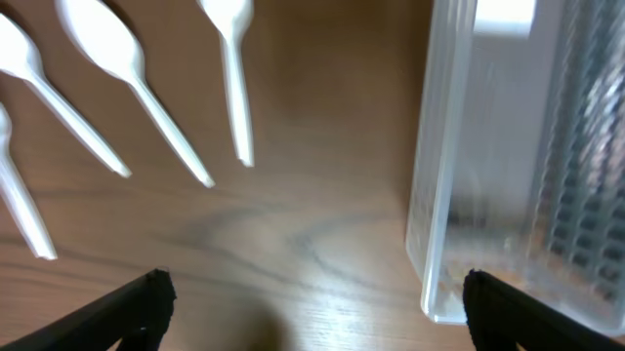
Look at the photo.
### If the white plastic handle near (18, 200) were moved to the opposite side of the gripper, would it then be to the right of the gripper from the camera's view?
1. yes 2. no
1.

### Should a hand pushing the white plastic handle toward the gripper rest on its right side, camera's view?
1. yes 2. no
2.

